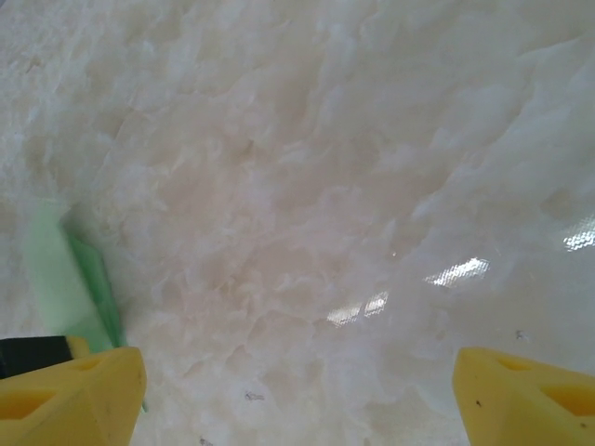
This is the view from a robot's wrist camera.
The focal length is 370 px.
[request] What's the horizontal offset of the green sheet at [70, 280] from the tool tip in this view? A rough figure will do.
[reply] left by 0.20 m
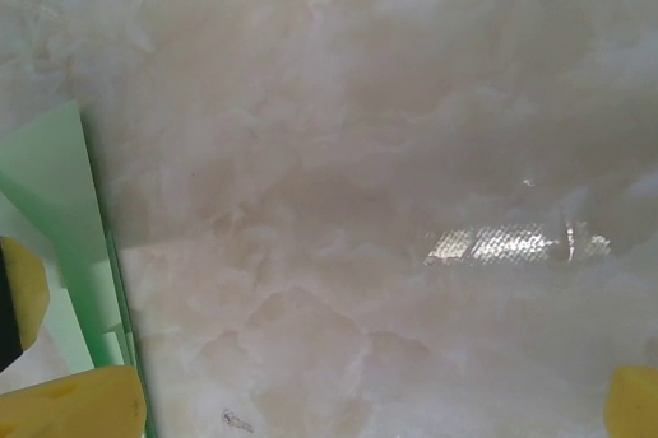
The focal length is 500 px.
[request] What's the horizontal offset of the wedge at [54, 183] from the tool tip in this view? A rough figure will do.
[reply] left by 0.14 m
